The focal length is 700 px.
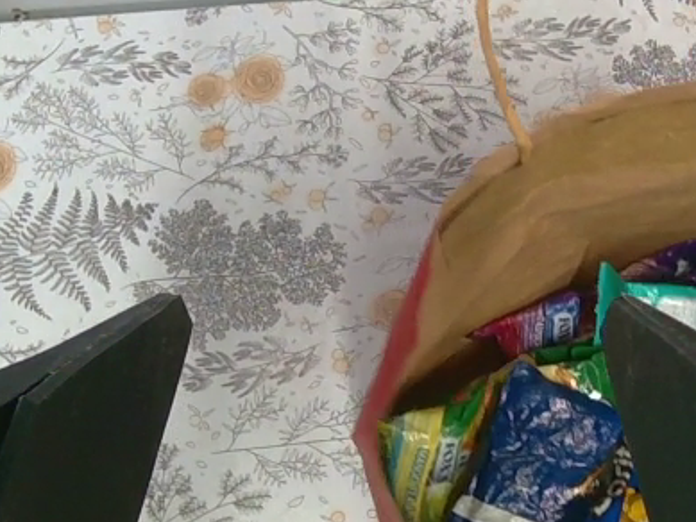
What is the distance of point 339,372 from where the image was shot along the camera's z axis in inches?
18.79

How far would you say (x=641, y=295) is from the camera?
1.044 feet

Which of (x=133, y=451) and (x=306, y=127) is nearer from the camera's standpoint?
(x=133, y=451)

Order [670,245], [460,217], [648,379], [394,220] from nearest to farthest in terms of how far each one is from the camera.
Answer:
[648,379], [460,217], [670,245], [394,220]

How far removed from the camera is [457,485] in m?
0.36

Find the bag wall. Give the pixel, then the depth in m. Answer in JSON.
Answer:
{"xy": [641, 174], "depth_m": 0.275}

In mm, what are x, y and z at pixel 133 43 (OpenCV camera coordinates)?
(-167, -170, 548)

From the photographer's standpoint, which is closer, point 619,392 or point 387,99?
point 619,392

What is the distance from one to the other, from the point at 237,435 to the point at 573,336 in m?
0.23

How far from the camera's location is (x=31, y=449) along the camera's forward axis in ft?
0.31

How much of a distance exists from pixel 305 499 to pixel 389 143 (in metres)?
0.25

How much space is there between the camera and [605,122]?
23.8 cm

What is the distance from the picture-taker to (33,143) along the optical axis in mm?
546

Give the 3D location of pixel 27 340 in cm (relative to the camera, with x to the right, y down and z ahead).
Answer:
(-22.7, 5.6, 51.8)

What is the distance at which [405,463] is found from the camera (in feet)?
1.21

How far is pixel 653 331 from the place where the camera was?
118mm

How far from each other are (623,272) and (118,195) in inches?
14.18

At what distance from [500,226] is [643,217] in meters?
0.09
